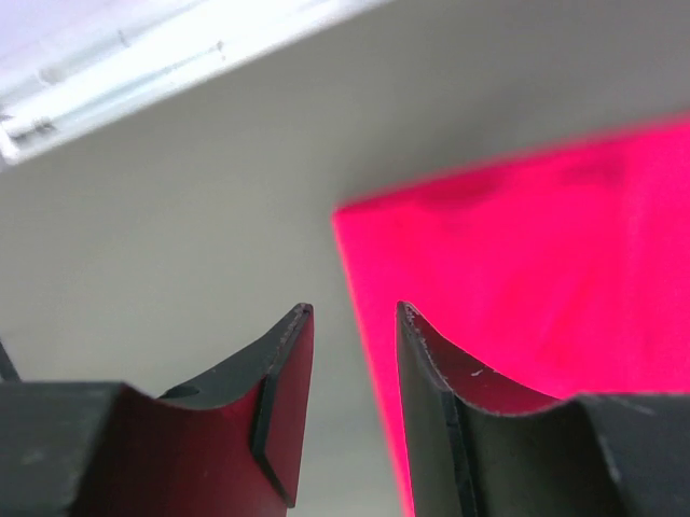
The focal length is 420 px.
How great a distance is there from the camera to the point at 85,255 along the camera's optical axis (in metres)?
0.238

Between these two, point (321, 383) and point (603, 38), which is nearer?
point (603, 38)

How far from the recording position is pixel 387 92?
19.6 centimetres

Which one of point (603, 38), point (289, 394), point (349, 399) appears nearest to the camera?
point (289, 394)

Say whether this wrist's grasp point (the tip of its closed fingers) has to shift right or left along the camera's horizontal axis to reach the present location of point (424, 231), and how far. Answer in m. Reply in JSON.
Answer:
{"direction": "right", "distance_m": 0.035}

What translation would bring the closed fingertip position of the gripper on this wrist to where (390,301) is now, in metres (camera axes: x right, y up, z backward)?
(0.020, -0.002, -0.067)

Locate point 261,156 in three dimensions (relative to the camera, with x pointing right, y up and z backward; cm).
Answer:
(-4.5, 5.2, -21.2)

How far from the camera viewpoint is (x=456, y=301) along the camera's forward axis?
0.211 m

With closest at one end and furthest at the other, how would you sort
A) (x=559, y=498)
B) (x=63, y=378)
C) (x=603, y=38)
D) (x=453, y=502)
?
1. (x=559, y=498)
2. (x=453, y=502)
3. (x=603, y=38)
4. (x=63, y=378)

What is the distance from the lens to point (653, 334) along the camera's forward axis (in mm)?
199

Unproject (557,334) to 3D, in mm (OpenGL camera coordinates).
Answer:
(102, -37, -206)

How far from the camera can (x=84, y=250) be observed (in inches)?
9.35

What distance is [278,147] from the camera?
20.9 centimetres

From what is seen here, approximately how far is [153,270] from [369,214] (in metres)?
0.125

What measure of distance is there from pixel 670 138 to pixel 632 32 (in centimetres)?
4.8

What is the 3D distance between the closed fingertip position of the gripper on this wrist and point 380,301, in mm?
69

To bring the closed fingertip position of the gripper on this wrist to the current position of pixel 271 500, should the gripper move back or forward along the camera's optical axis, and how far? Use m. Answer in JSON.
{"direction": "back", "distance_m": 0.067}

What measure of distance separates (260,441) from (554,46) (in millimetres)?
196

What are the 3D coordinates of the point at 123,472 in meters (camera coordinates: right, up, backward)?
(-0.020, -0.019, -0.037)

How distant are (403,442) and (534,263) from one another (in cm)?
11.8

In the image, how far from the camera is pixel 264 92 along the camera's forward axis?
0.672 ft

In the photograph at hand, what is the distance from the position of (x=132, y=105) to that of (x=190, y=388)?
21.0 cm

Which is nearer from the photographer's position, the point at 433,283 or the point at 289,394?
the point at 289,394

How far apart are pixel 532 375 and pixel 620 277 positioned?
63 mm

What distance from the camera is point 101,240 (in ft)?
0.770

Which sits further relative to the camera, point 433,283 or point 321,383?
point 321,383

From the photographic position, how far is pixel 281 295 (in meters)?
0.225
